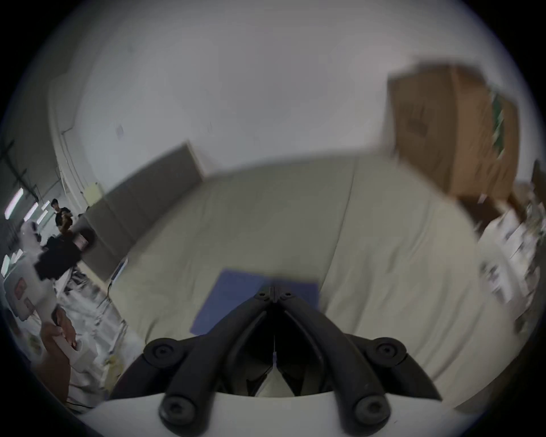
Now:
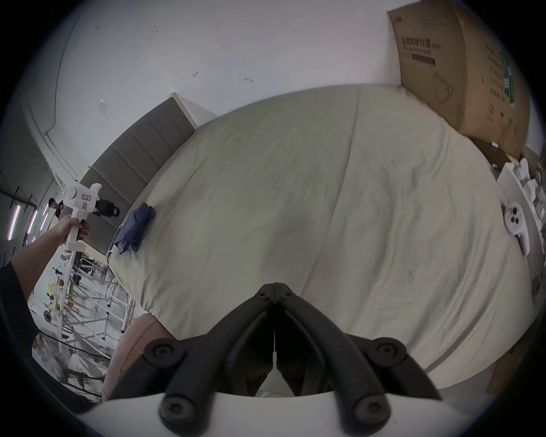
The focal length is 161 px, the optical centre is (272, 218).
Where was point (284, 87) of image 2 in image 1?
[288, 147]
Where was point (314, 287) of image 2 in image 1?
hidden
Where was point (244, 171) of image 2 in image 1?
[247, 242]
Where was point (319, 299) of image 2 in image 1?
hidden
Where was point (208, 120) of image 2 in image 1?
[215, 172]
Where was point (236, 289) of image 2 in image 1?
hidden
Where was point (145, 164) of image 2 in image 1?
[153, 205]
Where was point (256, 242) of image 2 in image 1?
hidden
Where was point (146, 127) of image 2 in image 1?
[157, 169]
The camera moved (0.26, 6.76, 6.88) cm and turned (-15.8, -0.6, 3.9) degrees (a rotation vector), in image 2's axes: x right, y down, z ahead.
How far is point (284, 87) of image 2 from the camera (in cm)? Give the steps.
In image 1: (288, 147)
Lens distortion: too large to triangulate
Estimated depth ~ 78.0 cm
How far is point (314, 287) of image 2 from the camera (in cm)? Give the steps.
In image 1: hidden, so can't triangulate
Estimated depth ~ 19.4 cm
